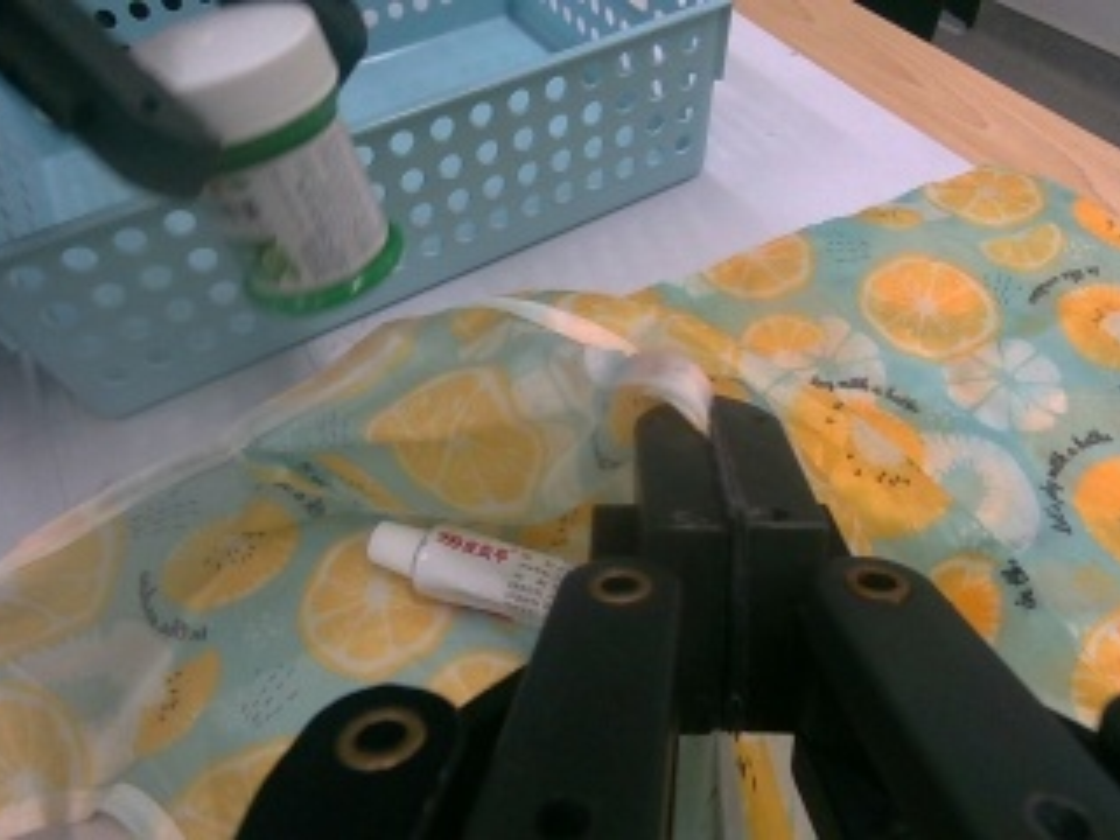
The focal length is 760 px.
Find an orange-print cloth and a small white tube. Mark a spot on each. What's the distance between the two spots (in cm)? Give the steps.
Orange-print cloth: at (1072, 442), depth ~ 25.5 cm
Small white tube: at (470, 568), depth ~ 21.6 cm
Offset across the image ~ 19.8 cm
Depth offset = 25.5 - 21.6 = 3.9 cm
Total distance = sqrt(offset across the image**2 + depth offset**2) = sqrt(19.8**2 + 3.9**2) = 20.2 cm
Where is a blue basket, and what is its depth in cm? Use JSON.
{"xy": [526, 103], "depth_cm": 26.9}
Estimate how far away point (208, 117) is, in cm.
13.5
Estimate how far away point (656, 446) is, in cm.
10.8
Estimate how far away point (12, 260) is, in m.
0.213
